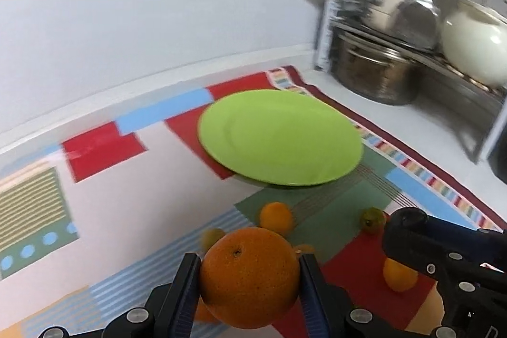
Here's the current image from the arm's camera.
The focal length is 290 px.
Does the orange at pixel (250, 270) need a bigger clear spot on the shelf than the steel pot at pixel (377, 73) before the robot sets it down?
no
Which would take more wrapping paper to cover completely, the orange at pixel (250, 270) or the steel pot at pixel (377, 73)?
the steel pot
